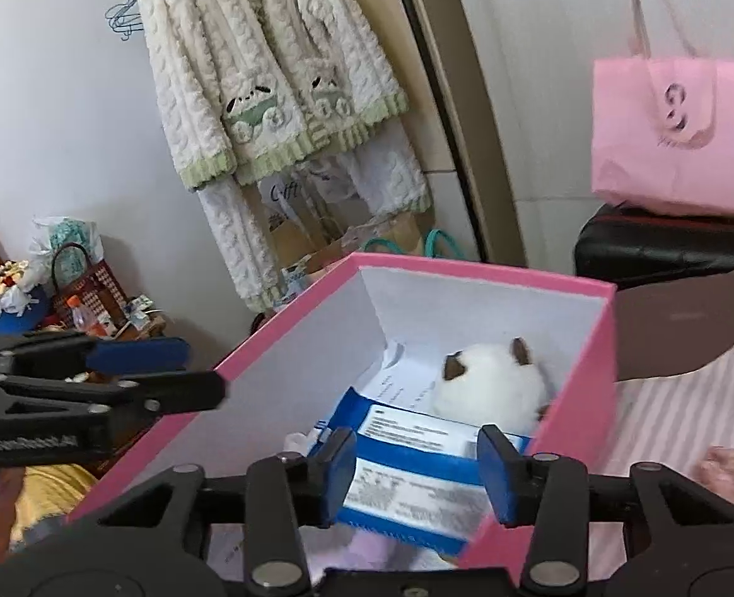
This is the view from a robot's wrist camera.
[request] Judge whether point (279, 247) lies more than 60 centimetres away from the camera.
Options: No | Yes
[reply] Yes
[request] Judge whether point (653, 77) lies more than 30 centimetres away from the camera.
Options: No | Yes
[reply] Yes
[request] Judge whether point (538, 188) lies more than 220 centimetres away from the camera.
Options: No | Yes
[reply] No
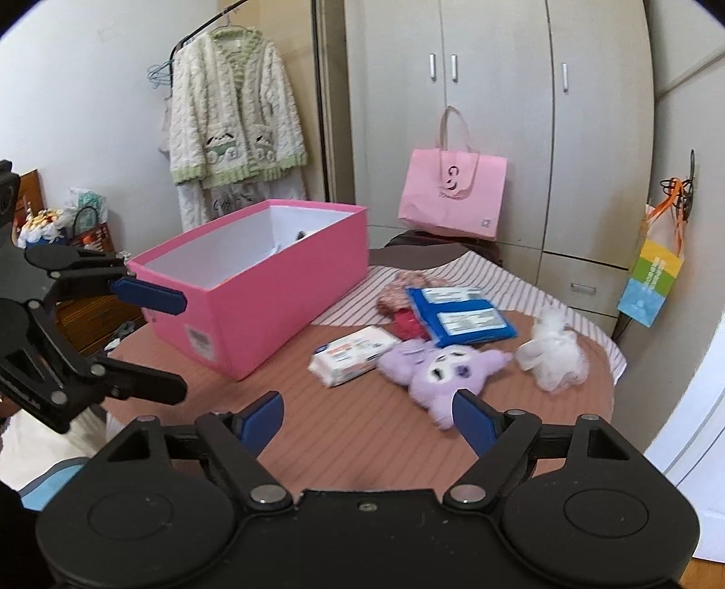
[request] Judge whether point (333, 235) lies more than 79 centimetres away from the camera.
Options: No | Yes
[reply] No
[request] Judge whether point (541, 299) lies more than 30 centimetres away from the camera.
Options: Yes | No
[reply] Yes
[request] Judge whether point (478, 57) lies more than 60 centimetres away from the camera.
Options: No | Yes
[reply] Yes
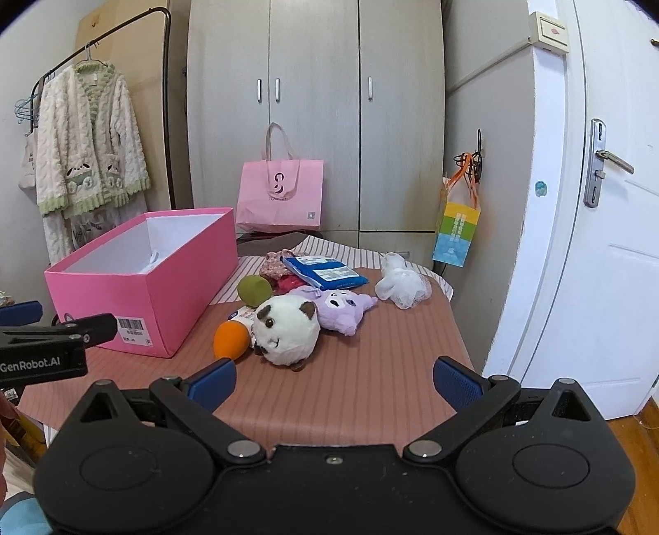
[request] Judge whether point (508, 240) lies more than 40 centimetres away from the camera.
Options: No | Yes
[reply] Yes
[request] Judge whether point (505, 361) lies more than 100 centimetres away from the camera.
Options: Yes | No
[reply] No
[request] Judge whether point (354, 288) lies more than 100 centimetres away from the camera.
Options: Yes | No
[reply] No
